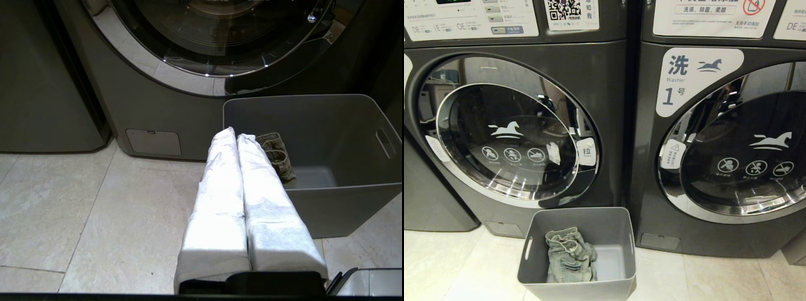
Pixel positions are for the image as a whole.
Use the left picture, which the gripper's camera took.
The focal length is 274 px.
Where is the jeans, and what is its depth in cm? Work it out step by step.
Location: (277, 154)
Edge pixels: (266, 134), (293, 179)
Size in pixels = √((293 − 266)² + (179 − 134)²) = 52 px
Real size ≈ 13.8 cm
Depth = focal length × real size / size in pixels = 274 × 13.8 / 52 = 72.7 cm
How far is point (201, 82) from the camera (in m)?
0.613
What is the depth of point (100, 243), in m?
0.724
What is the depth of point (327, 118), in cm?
69.6
